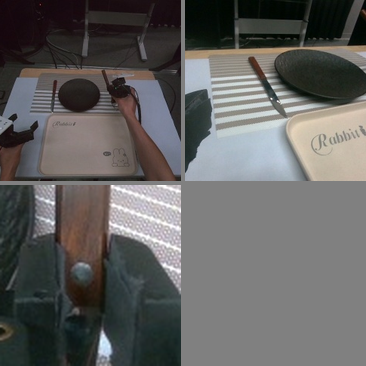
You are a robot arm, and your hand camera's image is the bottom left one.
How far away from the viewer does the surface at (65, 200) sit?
The surface at (65, 200) sits about 8.8cm away.

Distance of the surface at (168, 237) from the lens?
Looks like 22.5cm.

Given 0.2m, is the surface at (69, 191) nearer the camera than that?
yep

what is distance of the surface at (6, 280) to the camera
18.1cm, roughly.

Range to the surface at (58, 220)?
8.9cm.

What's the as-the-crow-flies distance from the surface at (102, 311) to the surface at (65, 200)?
About 2.7cm.

